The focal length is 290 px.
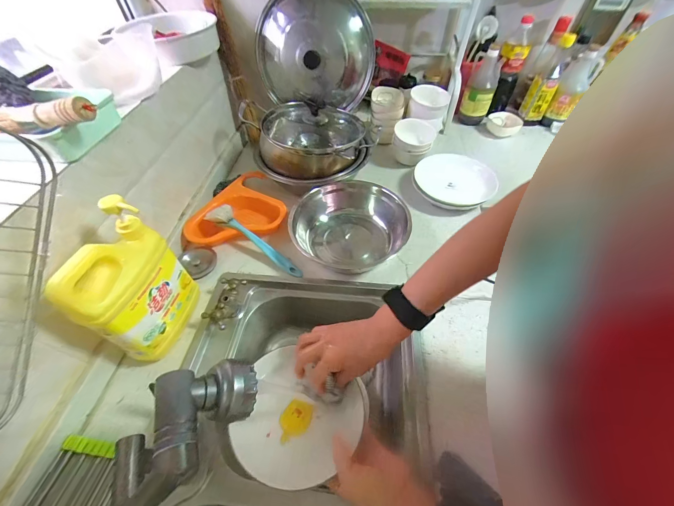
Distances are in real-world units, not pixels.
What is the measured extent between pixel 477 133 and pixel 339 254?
0.657 meters

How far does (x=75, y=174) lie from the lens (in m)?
0.410

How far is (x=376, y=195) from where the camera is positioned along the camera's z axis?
0.661 meters

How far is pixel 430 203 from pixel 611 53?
0.702m

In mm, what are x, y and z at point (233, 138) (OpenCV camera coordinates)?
(-309, -341, 854)

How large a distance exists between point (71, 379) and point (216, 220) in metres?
0.349

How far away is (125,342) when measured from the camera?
421mm

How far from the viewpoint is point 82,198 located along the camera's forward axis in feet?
1.380

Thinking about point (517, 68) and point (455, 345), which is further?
point (517, 68)

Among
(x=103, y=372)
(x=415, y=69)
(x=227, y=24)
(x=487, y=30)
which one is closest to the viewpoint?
(x=103, y=372)

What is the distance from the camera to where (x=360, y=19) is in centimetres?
69.6

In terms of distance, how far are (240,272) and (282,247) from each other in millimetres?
105

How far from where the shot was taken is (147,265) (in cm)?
42.7

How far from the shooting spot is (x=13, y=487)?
35.9 cm

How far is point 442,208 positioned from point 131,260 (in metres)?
0.636

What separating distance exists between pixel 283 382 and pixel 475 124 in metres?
0.973

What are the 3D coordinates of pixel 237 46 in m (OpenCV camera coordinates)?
(-0.255, -0.529, 0.735)

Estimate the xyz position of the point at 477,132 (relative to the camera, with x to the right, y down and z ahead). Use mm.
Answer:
(456, -392, 931)

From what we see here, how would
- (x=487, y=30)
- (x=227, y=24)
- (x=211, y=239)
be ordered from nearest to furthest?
(x=211, y=239) < (x=227, y=24) < (x=487, y=30)

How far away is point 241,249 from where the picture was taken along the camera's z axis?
25.64 inches

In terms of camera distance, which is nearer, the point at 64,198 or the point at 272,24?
the point at 64,198

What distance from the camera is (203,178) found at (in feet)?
2.354

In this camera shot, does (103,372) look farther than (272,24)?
No
